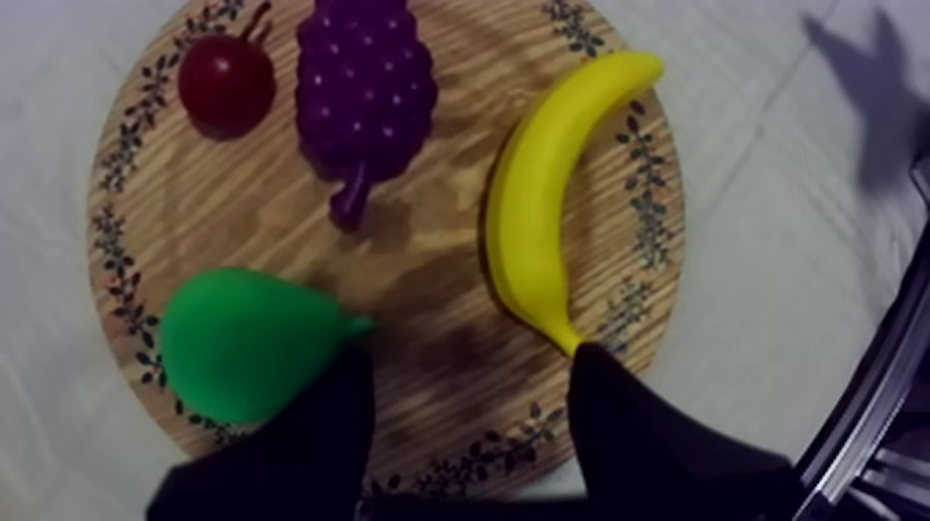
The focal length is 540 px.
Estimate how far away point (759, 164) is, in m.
0.287
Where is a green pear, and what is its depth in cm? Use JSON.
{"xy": [249, 338], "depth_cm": 21.1}
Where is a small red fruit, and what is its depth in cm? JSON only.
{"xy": [226, 85], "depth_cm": 23.2}
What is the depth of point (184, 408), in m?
0.247
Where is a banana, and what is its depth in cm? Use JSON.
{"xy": [532, 222], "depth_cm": 24.0}
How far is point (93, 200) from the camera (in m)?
0.250
